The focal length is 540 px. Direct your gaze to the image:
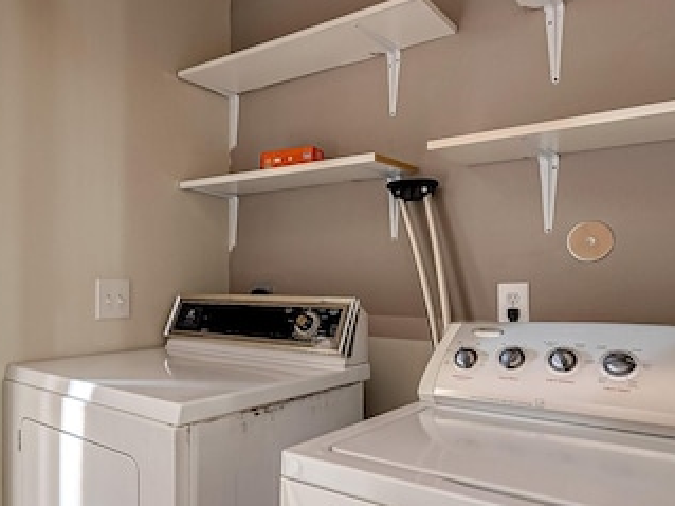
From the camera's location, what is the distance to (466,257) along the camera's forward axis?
183 centimetres

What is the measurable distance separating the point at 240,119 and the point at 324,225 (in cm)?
66

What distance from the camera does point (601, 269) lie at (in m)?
1.65

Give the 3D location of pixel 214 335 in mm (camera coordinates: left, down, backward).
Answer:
(436, 289, -1793)

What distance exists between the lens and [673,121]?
1.43 metres

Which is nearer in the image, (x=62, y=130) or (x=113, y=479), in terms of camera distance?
(x=113, y=479)

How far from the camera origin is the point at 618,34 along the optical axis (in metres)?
1.67

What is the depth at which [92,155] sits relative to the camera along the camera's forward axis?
5.69 ft

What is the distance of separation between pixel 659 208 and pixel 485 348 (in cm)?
64

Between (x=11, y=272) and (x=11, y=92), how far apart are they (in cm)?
54

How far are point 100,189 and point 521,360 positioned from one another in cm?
139

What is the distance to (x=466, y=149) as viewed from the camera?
1656 millimetres

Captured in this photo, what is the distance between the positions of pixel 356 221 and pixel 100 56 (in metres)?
1.08

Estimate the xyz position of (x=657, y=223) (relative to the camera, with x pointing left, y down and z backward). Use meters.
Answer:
(-0.81, -0.07, -1.60)

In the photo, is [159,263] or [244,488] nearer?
[244,488]

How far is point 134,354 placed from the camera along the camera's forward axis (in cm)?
175

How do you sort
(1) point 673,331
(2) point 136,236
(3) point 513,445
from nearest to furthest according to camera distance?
1. (3) point 513,445
2. (1) point 673,331
3. (2) point 136,236

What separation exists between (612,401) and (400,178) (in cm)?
95

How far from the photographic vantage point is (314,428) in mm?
1406

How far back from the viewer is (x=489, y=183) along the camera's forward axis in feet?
5.93

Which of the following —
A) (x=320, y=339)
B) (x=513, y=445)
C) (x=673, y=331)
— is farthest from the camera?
(x=320, y=339)

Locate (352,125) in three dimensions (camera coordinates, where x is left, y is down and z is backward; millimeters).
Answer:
(-29, -464, -2067)
